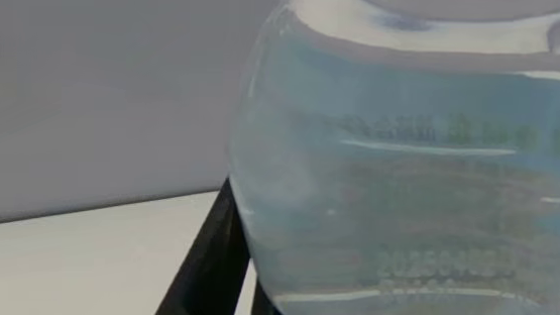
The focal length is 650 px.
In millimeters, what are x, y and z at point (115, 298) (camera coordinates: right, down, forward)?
(-54, 48, 234)

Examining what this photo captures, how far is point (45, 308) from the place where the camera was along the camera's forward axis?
0.760 feet

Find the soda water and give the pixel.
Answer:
(471, 177)

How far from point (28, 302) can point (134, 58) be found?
0.090 metres

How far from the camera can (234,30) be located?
213 mm

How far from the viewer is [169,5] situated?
20.4cm

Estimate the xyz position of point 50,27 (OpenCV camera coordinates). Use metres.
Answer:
(-0.066, -0.038, 0.204)

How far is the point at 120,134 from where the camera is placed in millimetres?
237

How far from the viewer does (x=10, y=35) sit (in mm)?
204

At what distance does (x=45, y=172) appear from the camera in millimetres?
245

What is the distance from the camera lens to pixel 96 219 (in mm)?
258

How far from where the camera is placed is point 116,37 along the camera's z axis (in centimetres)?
20.9
